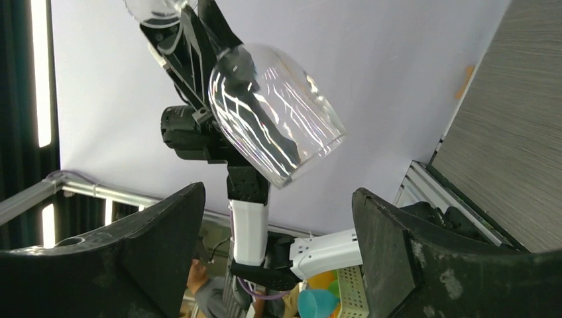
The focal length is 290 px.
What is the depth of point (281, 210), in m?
0.81
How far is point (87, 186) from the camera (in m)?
0.76
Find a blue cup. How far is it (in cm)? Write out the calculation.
Pixel: (319, 301)
Edge pixels: (297, 303), (337, 303)
Size in pixels = 337 - 297 = 40 px
Actual size ≈ 10.8 cm
Depth = focal length × actual size / size in pixels = 290 × 10.8 / 40 = 78.3 cm
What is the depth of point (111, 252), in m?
0.07
